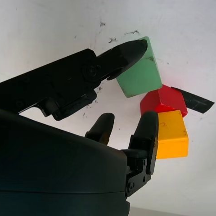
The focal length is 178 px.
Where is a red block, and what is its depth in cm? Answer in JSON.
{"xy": [163, 100], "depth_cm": 23.8}
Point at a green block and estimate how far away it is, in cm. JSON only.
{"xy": [141, 73], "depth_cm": 20.0}
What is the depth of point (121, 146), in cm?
40.0
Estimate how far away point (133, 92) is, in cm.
21.9
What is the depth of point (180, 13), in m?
0.20
